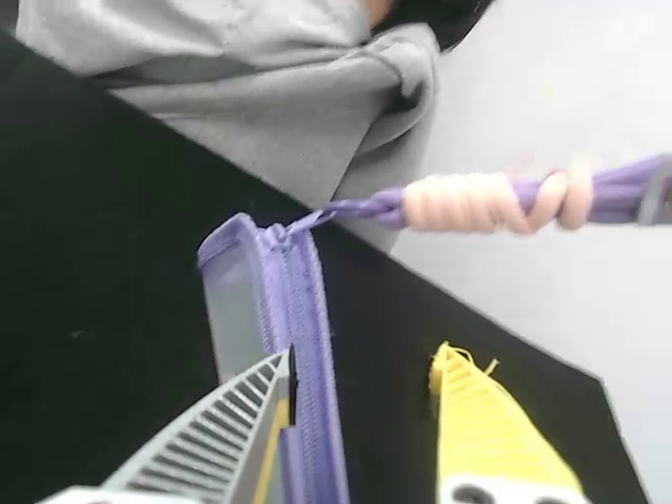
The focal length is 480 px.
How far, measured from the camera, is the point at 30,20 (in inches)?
15.17

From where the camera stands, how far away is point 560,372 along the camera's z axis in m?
0.633

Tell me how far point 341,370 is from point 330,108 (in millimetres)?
245

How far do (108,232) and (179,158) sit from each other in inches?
4.14

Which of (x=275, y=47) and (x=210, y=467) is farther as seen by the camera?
(x=275, y=47)

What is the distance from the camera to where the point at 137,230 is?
334mm

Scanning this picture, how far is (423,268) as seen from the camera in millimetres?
1028

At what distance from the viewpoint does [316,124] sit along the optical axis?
0.470 m

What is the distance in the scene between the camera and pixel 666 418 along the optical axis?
22.75 inches

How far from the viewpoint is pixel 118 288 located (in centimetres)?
30.2

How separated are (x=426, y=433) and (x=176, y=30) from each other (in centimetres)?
39.9

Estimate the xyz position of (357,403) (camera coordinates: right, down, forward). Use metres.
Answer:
(0.026, 0.123, 0.378)

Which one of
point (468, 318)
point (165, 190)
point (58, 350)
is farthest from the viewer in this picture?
point (468, 318)

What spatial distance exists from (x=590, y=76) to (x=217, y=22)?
716 mm

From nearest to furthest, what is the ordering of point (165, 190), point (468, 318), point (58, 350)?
point (58, 350) → point (165, 190) → point (468, 318)

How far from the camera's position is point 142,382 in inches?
11.00

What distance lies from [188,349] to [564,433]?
46.4cm

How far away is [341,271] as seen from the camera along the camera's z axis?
458 millimetres

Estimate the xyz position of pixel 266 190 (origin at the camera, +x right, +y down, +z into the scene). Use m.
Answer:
(-0.055, -0.054, 0.452)

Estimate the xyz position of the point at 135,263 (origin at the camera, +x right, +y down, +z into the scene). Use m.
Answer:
(-0.126, 0.010, 0.320)

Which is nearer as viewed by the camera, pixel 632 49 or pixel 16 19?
pixel 16 19

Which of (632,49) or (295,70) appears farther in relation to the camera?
(632,49)

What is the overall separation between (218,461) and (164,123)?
14.76 inches
